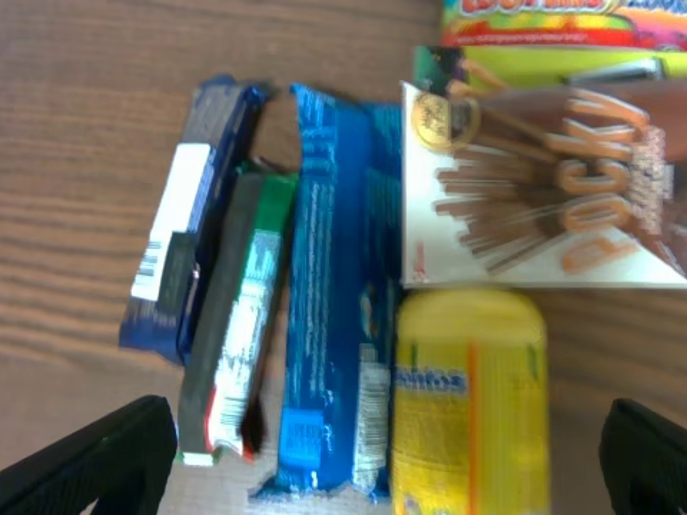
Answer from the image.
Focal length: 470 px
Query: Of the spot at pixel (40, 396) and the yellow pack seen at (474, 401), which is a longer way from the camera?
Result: the spot at pixel (40, 396)
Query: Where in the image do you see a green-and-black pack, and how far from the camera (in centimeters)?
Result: (239, 315), 20 cm
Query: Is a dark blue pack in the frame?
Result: yes
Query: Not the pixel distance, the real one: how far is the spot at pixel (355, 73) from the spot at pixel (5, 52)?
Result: 19 cm
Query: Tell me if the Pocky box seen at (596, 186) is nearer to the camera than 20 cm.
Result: yes
